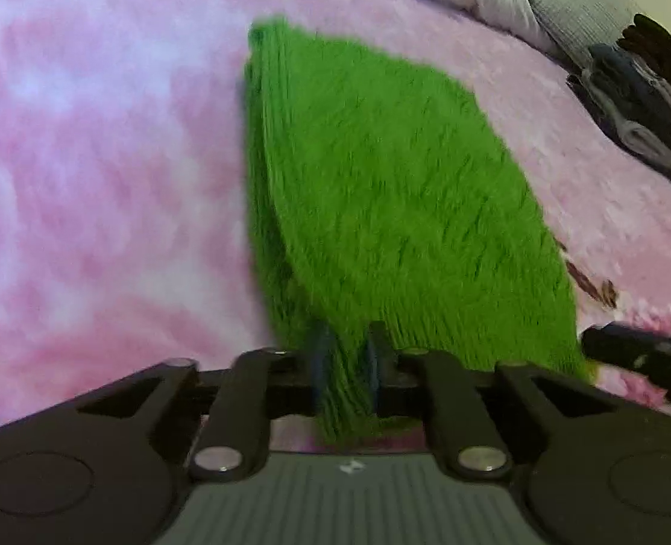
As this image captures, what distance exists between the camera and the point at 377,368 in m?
0.10

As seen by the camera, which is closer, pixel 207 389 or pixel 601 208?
pixel 207 389

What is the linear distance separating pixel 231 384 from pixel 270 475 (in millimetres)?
29

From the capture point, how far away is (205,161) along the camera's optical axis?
24.6 centimetres

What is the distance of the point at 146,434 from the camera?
6.5 centimetres

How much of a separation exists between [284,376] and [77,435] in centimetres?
4.9

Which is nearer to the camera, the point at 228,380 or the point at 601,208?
the point at 228,380

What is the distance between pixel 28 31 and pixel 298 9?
0.33 m

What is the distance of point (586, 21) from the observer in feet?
2.75

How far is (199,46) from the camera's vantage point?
1.063 ft

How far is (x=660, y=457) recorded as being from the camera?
5.2 cm

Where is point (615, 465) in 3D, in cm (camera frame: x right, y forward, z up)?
(4.2, 5.3, -3.1)

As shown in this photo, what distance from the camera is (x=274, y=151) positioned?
8.59 inches

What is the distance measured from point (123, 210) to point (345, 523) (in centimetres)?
19.5

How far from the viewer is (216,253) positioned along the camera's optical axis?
0.21 m

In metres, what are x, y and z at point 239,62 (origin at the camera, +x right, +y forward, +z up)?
(-0.082, 0.333, 0.173)

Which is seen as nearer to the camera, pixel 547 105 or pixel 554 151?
pixel 554 151
